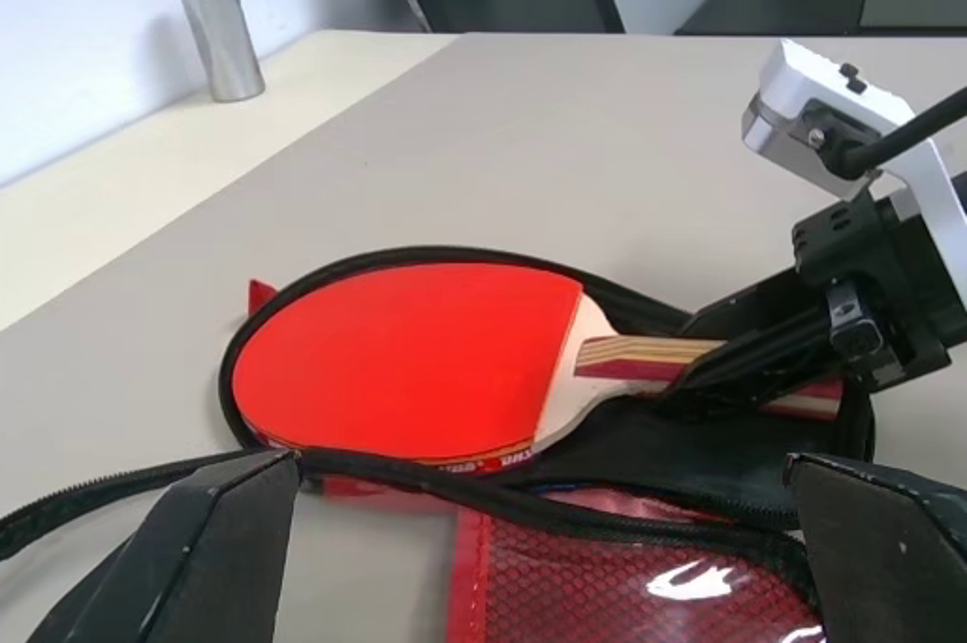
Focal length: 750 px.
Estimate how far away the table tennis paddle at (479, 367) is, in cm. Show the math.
True size ≈ 18.8 cm
Opposite edges: (234, 367), (683, 367)
Size in pixels = 683 - 234 = 449 px
Depth = focal length * true size / size in pixels = 750 * 18.8 / 449 = 31.4 cm
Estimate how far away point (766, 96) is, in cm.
20.3
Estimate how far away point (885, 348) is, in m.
0.226
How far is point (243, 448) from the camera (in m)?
0.291
